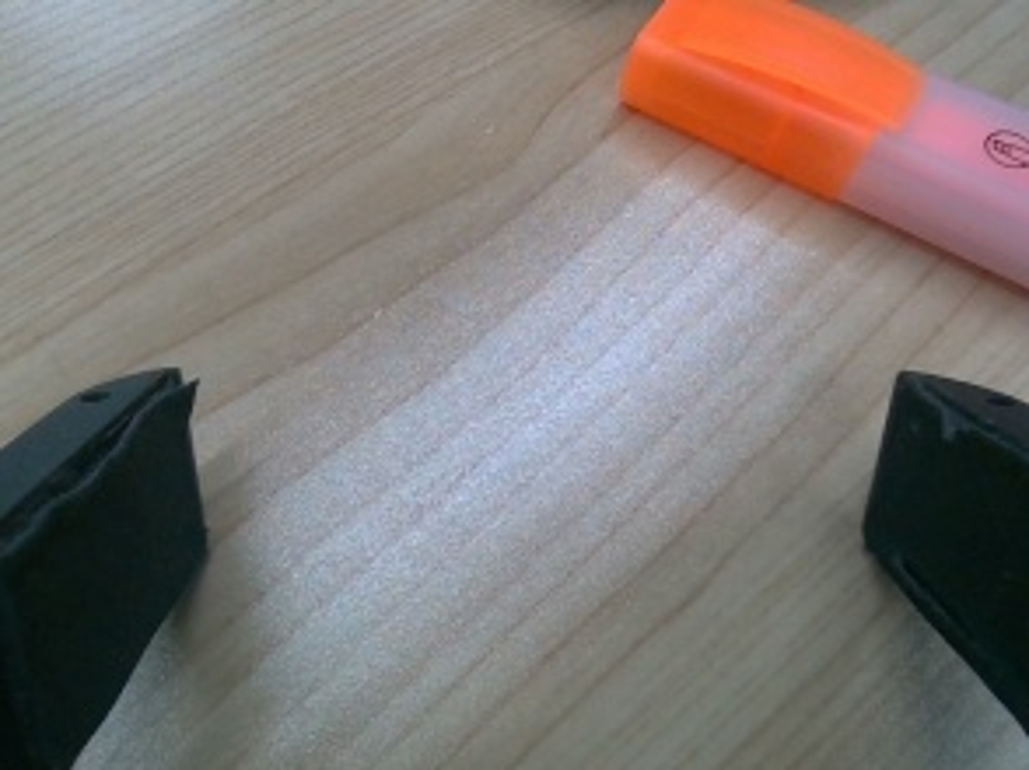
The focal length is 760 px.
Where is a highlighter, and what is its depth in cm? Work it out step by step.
Position in the image: (953, 173)
Opposite edges: (918, 237), (981, 97)
Span in the image = sqrt((981 - 918)^2 + (237 - 97)^2) = 154 px
Actual span ≈ 2.3 cm
Distance from the camera = focal length * actual span / span in the image = 760 * 2.3 / 154 = 11.4 cm
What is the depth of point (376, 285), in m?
0.114
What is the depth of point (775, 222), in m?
0.119
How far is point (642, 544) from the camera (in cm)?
9.8
